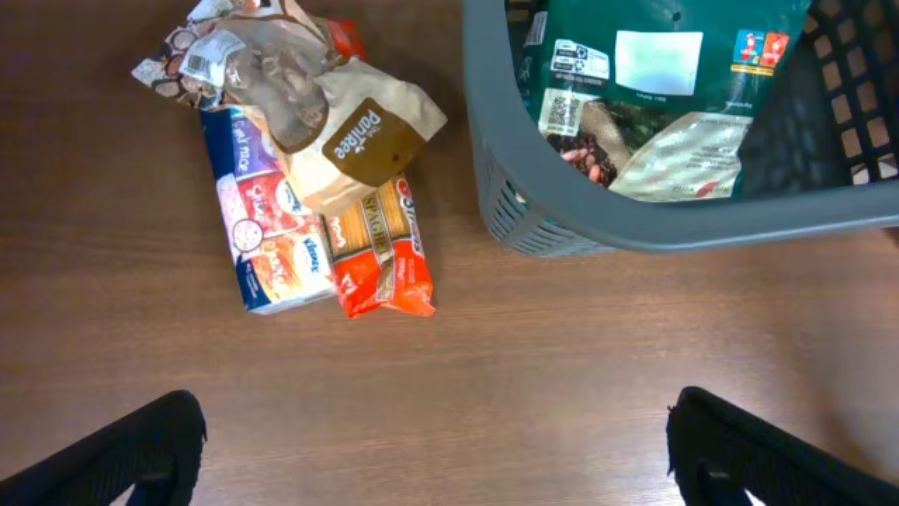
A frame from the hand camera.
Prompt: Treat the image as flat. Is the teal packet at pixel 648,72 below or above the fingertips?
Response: above

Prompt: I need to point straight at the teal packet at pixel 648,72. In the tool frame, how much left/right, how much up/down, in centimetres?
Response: right: 14.7 centimetres, up: 4.5 centimetres

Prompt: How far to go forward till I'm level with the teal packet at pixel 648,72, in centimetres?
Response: 29.4 centimetres

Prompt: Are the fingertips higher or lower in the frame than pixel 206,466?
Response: higher

